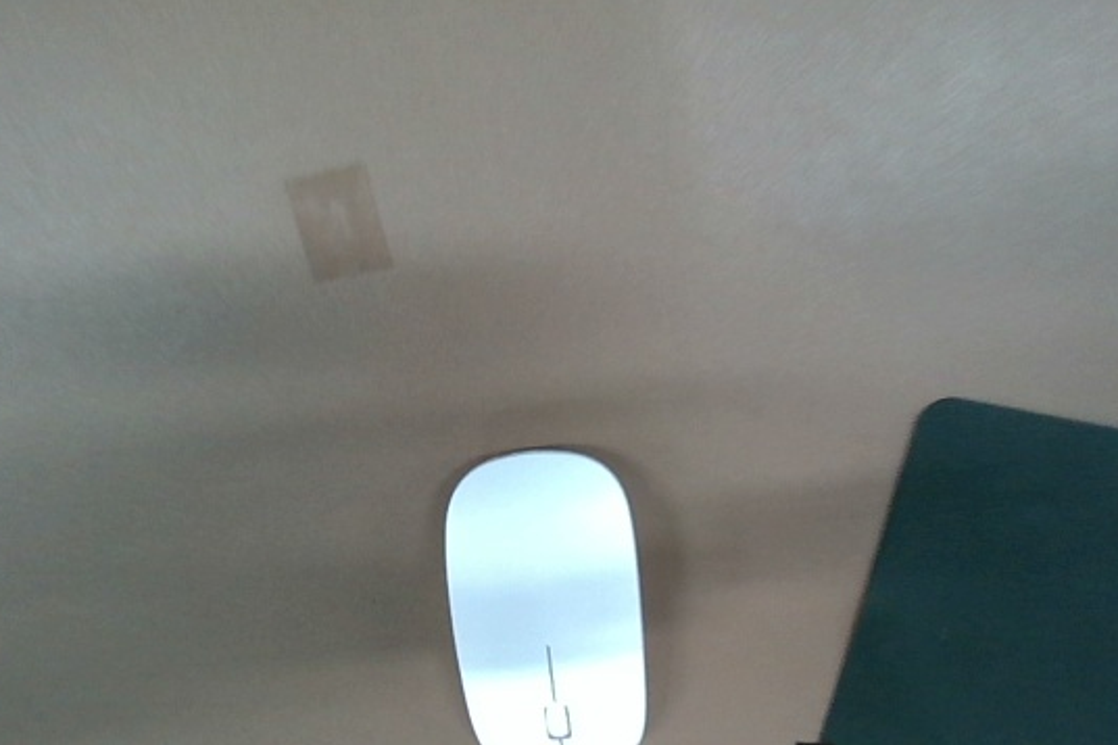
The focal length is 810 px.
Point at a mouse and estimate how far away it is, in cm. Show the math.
Position in the image: (545, 637)
Edges: (451, 618), (642, 602)
Apparent size = √((642 − 451)² + (618 − 602)²) = 192 px
Actual size ≈ 5.9 cm
Depth = focal length × actual size / apparent size = 810 × 5.9 / 192 = 24.9 cm
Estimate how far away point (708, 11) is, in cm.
21.7
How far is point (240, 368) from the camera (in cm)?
24.2
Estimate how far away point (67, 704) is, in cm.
27.4
